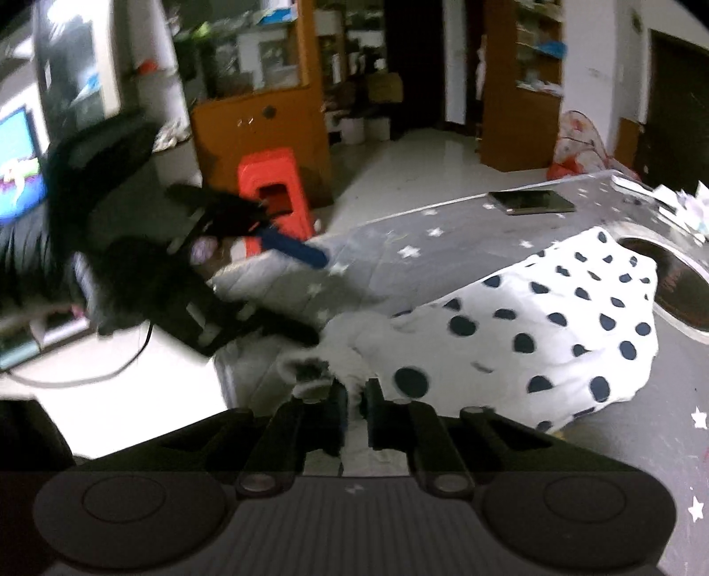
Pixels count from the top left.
From the camera, how far is the spot at pixel 578,435, in inches? Just the number.

7.7

Estimate depth: the spot at pixel 634,262. Report lengths in inches. Just the number.

13.3

The spot at pixel 610,183 — depth, in inches? Just the number.

25.0

What distance separates the spot at pixel 466,389 from the camera, in inches? Just the number.

8.2

